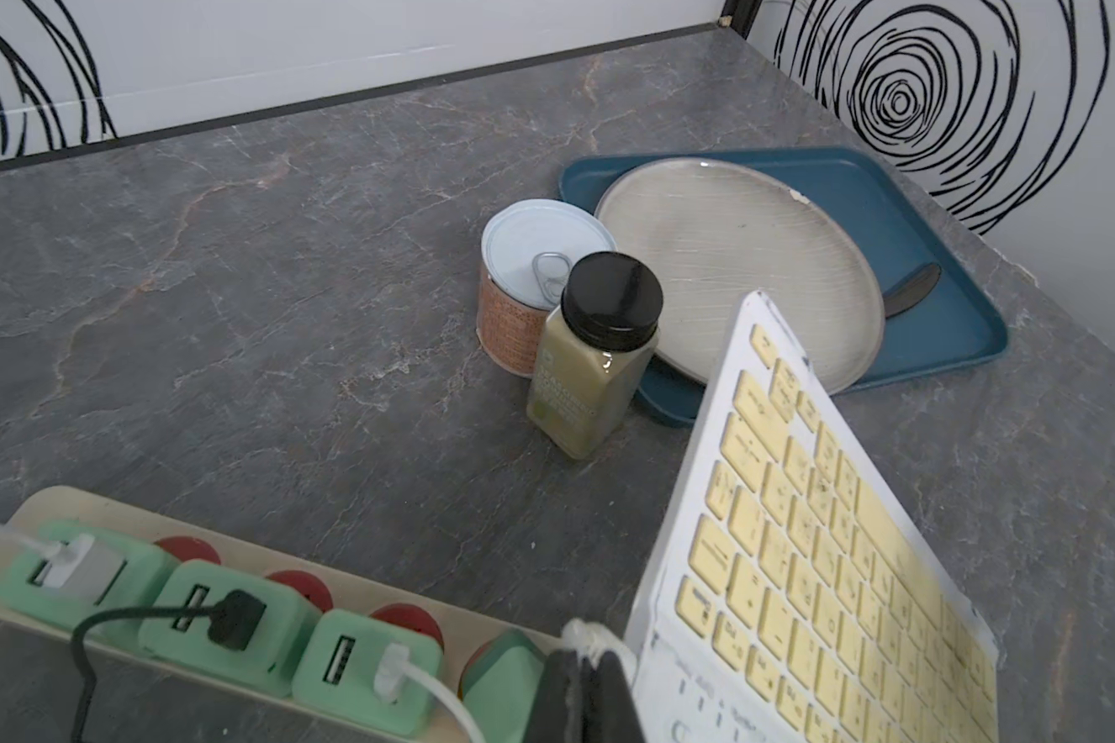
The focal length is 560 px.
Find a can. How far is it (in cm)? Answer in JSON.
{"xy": [542, 234], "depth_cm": 31.0}
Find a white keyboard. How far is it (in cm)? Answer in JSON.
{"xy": [811, 641], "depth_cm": 18.3}
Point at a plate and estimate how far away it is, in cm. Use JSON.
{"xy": [727, 234], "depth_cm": 42.1}
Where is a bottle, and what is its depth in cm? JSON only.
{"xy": [599, 339], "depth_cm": 23.3}
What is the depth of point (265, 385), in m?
0.297
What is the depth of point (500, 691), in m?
0.207
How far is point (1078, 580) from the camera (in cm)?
33.0
